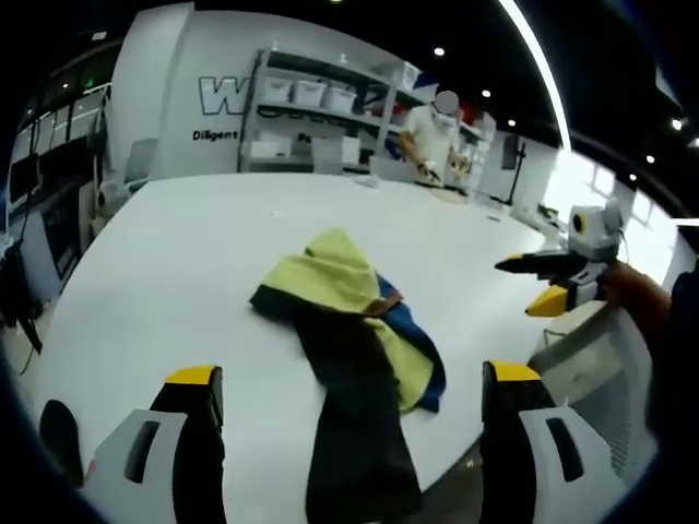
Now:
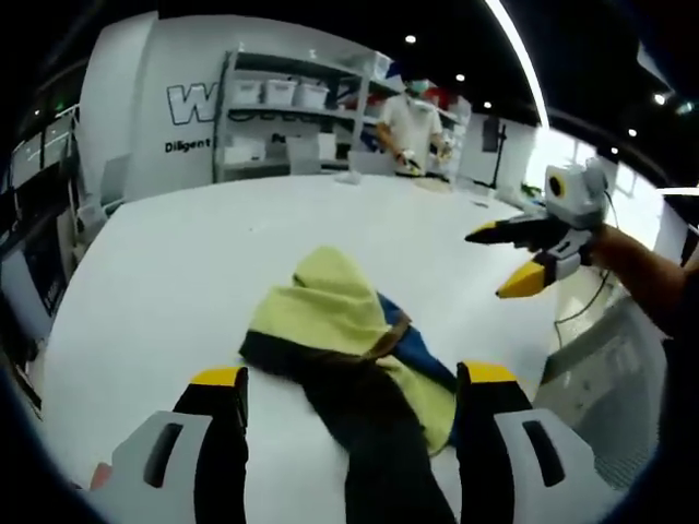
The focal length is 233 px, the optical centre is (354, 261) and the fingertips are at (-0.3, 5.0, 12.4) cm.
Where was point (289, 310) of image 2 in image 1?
[298, 273]
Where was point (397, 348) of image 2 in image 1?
[385, 314]
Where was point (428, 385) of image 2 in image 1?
[409, 348]
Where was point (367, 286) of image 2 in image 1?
[367, 262]
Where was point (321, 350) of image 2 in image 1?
[320, 305]
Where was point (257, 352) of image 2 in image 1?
[265, 302]
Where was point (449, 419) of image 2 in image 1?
[423, 381]
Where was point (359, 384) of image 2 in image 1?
[348, 335]
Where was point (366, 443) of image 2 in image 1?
[346, 385]
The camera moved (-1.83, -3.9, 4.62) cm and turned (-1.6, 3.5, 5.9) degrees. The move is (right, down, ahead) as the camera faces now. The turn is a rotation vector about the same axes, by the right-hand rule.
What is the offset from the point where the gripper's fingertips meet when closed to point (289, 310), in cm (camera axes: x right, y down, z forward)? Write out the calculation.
Match in image 1: (298, 273)
Lens distortion: small
Without the rotation = (298, 273) rotated by (1.6, -3.5, -5.9) degrees = (284, 273)
Parallax in y = 273 - 310 = -37 px
Pixels from centre = 273 - 261 = 12 px
Depth = (focal length * move down - pixels from centre * move ahead) / parallax = (233 * (-3.9) - 12 * 4.62) / (-37) = (-908.7 - 55.44) / (-37) = -964.14 / (-37) = 26.1 cm
Right of the camera ~ -7.6 cm
Down from the camera ~ 5.8 cm
From the fingertips = (right, down, depth) - fingertips = (-7.6, 5.8, 26.1) - (-0.3, 5.0, 12.4) = (-7.3, 0.8, 13.7) cm
Would the fingertips close on that exact spot? no
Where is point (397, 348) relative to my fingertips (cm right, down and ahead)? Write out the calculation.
Match in image 1: (385, 314)
Lens distortion: too large to triangulate
Depth by eye ~ 23.2 cm
Right of the camera ~ 4.5 cm
Down from the camera ~ 9.3 cm
From the fingertips = (right, down, depth) - fingertips = (4.5, 9.3, 23.2) - (-0.3, 5.0, 12.4) = (4.8, 4.3, 10.8) cm
Would the fingertips close on that exact spot? no
